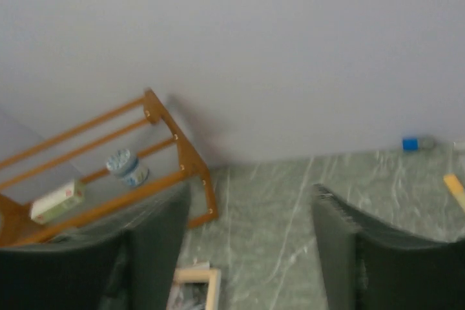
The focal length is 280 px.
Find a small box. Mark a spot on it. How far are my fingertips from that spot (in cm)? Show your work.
Where the fingertips would meet: at (250, 188), depth ~ 14.9 cm
Small box: at (67, 197), depth ~ 65.5 cm
Ahead = object depth - fingertip depth = 65.5 - 14.9 = 50.6 cm
Right of the fingertips ~ -45.2 cm
Down from the fingertips ~ 8.4 cm
Straight-line distance = sqrt(ahead**2 + right**2 + down**2) = sqrt(50.6**2 + (-45.2)**2 + 8.4**2) = 68.4 cm
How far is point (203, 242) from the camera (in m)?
0.683
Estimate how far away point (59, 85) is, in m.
0.684
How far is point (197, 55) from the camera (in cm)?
56.9
